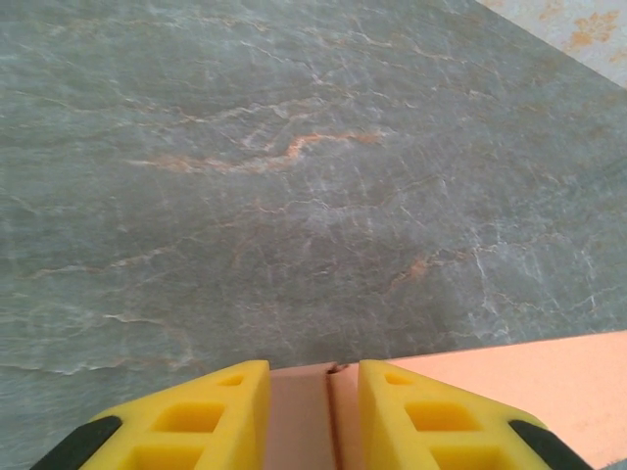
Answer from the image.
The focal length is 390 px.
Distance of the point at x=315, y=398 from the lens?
Roughly 10.0 cm
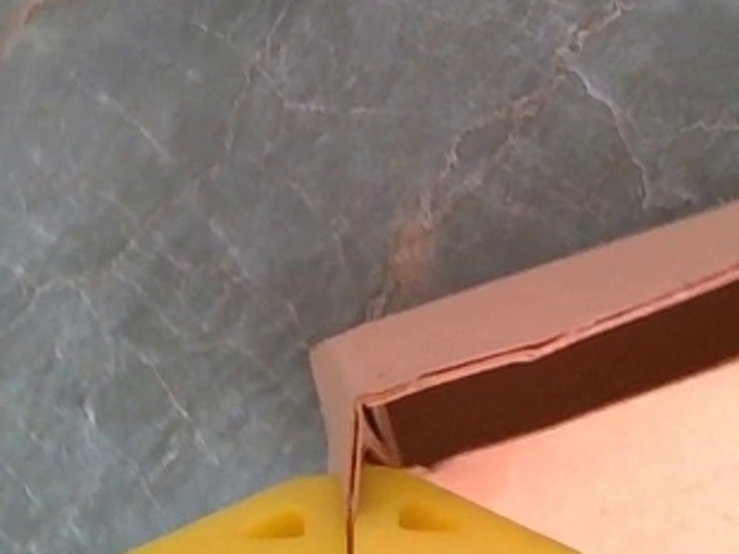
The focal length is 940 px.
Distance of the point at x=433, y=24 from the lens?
Roughly 22.2 cm
